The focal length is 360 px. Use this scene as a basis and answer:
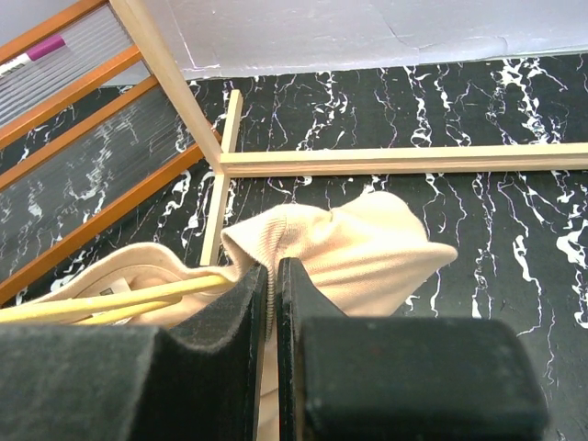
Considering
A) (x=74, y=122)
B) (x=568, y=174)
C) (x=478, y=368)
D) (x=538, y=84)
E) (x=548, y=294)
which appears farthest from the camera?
(x=74, y=122)

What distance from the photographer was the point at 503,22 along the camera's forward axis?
49.2 cm

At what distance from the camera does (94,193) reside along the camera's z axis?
51.1 cm

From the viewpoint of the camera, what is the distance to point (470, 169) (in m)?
0.44

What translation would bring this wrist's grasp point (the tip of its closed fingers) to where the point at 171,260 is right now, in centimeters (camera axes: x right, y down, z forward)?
(-5.8, 0.3, 4.3)

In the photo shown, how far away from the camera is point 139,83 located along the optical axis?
56.4 centimetres

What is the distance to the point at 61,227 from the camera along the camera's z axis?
49.5cm

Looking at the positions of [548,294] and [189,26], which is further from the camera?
[189,26]

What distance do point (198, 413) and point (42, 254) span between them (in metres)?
0.50

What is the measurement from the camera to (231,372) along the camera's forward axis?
2.62 inches

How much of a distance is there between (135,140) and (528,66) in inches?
22.79

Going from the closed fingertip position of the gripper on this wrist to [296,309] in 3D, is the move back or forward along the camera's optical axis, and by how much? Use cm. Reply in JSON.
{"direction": "back", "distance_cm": 5.8}

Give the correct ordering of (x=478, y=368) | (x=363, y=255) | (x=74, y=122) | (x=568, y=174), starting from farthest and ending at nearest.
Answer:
(x=74, y=122) → (x=568, y=174) → (x=363, y=255) → (x=478, y=368)

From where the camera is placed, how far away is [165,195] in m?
0.49

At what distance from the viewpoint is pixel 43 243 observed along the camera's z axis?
48.8 centimetres

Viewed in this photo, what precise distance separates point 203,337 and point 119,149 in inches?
21.42

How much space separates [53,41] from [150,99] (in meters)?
0.17

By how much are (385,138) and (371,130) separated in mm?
22

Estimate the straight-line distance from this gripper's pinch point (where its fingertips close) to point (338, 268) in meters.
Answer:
0.03

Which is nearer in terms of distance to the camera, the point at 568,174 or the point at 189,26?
the point at 568,174

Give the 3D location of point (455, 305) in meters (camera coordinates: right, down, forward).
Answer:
(0.171, 0.087, 0.383)

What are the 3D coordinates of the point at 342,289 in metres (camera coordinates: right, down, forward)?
(0.022, 0.030, 0.164)

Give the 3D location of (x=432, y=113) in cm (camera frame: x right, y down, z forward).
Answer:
(18.8, -15.1, 49.2)

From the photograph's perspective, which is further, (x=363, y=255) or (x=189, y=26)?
(x=189, y=26)

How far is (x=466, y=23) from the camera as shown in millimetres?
495

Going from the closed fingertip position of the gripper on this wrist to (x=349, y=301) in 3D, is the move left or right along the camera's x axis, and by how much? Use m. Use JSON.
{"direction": "right", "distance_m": 0.033}

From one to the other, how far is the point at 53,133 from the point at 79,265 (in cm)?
25.1
